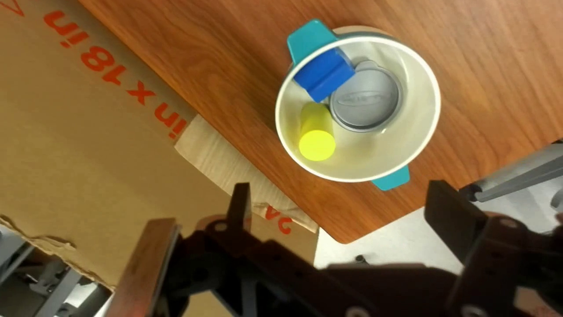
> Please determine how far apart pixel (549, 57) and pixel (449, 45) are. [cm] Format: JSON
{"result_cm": 8.4}
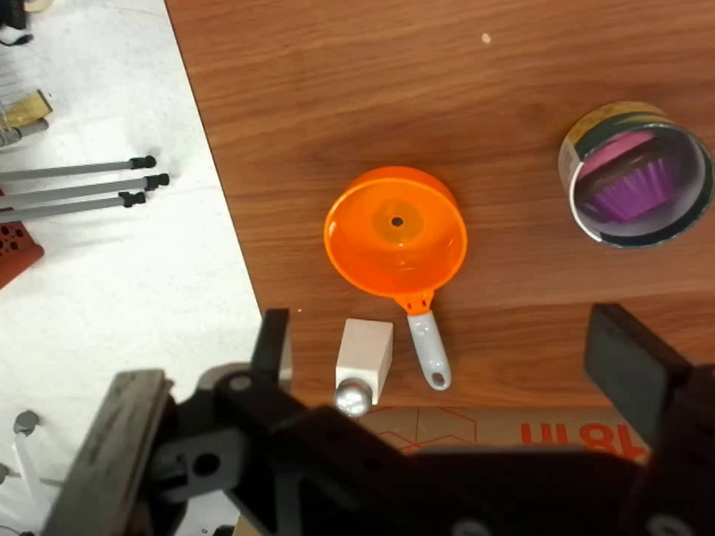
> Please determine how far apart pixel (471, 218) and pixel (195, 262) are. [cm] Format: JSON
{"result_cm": 106.9}
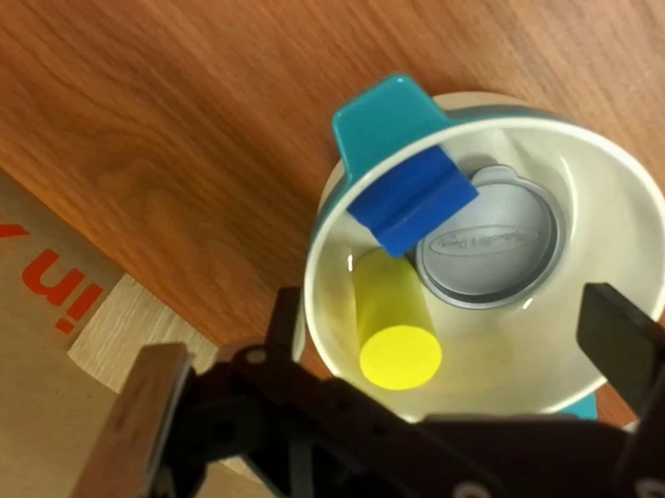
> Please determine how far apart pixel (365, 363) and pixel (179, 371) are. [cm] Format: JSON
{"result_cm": 8.7}
